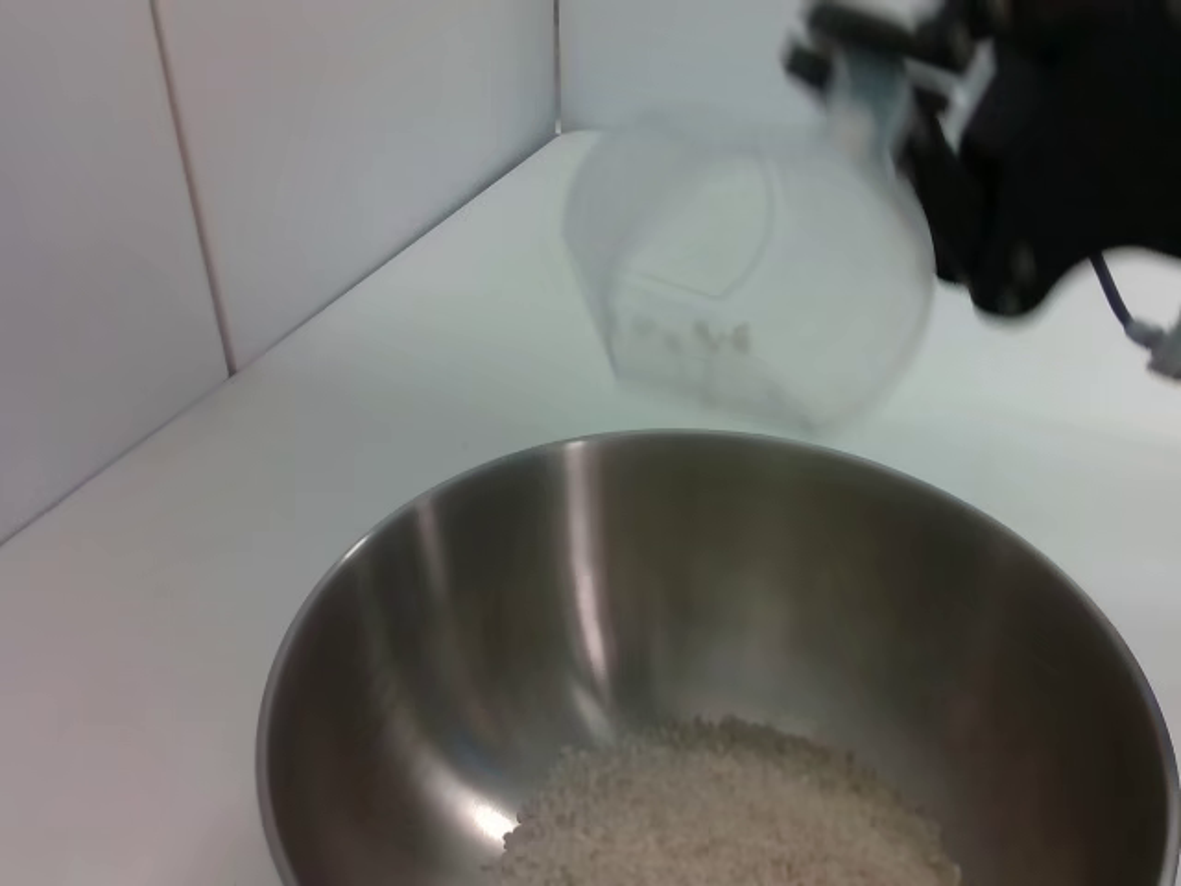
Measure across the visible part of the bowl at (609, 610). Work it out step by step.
True size ≈ 21.9 cm
Edge pixels: (277, 658), (1133, 658)
Size in the image = 1133 − 277 = 856 px
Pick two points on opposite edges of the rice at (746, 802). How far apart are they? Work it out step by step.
True size ≈ 11.7 cm
Edge pixels: (526, 802), (906, 802)
Size in the image = 906 − 526 = 380 px
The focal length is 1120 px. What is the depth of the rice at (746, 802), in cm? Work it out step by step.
Depth = focal length × true size ÷ size in the image = 1120 × 11.7 ÷ 380 = 34.5 cm
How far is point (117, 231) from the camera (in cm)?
47.7
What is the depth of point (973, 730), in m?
0.341
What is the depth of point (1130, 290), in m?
0.626
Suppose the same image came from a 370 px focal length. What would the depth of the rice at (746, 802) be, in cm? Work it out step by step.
Depth = focal length × true size ÷ size in the image = 370 × 11.7 ÷ 380 = 11.4 cm
